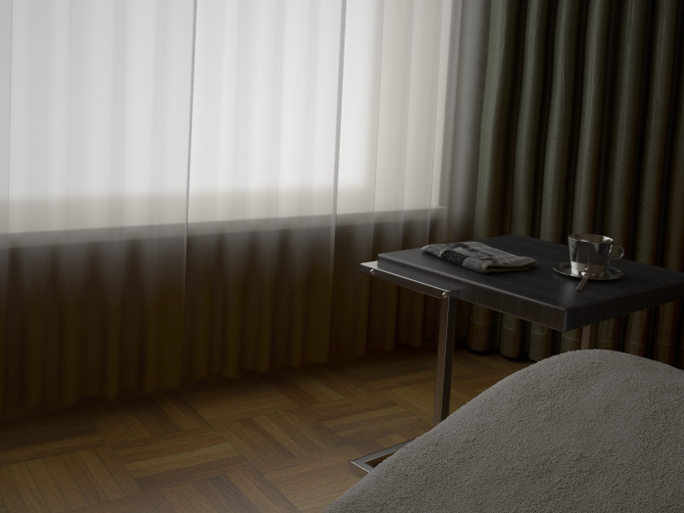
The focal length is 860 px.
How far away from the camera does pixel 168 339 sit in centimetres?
239

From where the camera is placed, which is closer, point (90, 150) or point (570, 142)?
point (90, 150)

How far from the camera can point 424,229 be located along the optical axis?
2754 millimetres

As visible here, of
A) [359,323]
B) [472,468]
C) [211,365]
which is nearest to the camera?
[472,468]

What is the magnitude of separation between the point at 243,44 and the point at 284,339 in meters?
0.88

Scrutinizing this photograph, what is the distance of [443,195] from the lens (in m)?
2.81

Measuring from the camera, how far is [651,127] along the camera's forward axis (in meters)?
2.60

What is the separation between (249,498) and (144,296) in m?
0.66

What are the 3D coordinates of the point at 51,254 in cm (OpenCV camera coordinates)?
(-72, -1, 221)

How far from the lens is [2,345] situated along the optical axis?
2164 mm

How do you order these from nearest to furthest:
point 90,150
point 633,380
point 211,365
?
point 633,380
point 90,150
point 211,365

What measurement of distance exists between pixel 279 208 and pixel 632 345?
1.20m

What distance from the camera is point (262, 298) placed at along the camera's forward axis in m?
2.52

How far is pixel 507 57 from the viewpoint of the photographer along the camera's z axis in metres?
2.66

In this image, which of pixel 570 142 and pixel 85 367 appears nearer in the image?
pixel 85 367

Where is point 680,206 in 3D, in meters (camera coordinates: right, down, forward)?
(1.05, -0.15, 2.63)

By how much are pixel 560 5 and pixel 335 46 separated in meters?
0.73

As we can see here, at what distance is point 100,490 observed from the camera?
6.38 feet

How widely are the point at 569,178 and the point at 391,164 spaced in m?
0.58

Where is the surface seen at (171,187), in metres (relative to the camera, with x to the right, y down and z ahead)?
(-0.45, -0.18, 2.30)

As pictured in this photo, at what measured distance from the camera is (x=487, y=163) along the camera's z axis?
2.76m

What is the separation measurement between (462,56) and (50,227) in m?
1.33

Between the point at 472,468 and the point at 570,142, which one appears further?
the point at 570,142
